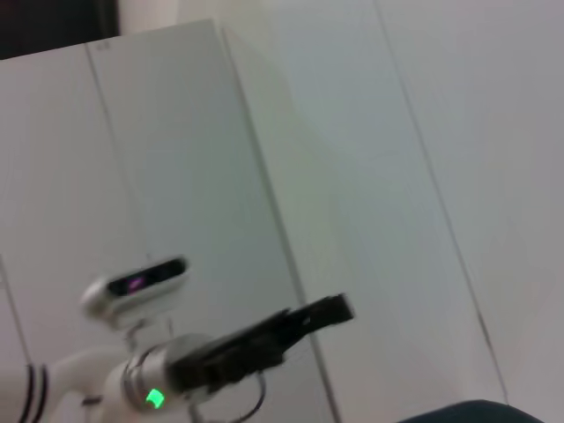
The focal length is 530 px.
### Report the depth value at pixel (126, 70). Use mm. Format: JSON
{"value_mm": 1434}

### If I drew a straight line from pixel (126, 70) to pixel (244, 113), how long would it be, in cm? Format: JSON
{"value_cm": 33.1}

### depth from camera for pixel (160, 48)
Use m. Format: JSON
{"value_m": 1.454}

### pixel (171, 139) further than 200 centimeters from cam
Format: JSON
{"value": false}

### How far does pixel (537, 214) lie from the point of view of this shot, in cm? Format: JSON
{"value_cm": 54.5}

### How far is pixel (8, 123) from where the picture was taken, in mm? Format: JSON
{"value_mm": 1360}

